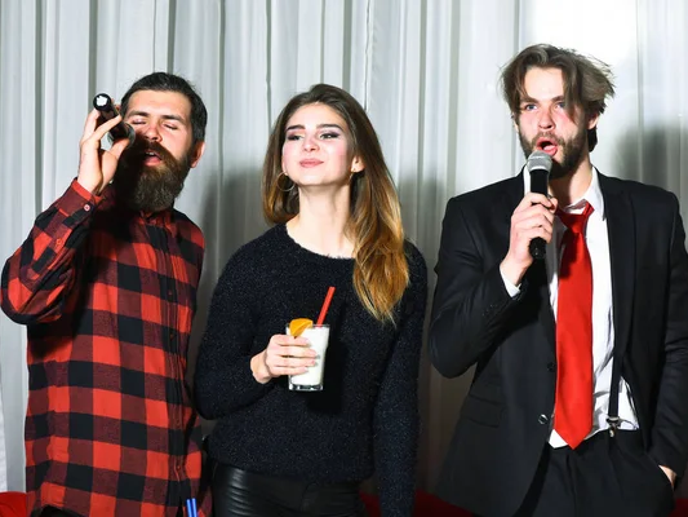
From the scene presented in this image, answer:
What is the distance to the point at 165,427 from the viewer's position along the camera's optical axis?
6.82 feet

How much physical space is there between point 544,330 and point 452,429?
138cm

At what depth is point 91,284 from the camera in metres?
2.07

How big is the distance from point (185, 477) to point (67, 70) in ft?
4.93

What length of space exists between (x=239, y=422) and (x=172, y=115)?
26.9 inches

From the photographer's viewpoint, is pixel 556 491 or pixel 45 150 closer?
pixel 556 491

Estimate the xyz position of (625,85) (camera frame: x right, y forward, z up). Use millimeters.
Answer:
(895, 3361, 548)

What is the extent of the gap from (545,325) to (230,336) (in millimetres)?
646

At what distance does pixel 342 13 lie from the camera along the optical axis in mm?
3362

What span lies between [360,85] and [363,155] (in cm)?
109

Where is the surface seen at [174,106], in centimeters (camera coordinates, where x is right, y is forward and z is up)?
(-37, 232, 33)

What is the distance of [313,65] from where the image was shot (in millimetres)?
3335

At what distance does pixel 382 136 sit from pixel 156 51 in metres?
0.76

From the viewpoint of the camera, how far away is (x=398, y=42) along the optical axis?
3.42 m

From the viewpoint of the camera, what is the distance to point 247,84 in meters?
3.29

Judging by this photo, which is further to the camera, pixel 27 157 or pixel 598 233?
pixel 27 157

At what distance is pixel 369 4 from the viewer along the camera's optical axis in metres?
3.40

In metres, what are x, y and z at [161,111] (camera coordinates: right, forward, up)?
(-0.40, 2.30, 0.32)

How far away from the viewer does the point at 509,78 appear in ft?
7.42

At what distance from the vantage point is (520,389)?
2.04 m

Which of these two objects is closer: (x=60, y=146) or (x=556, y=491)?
(x=556, y=491)
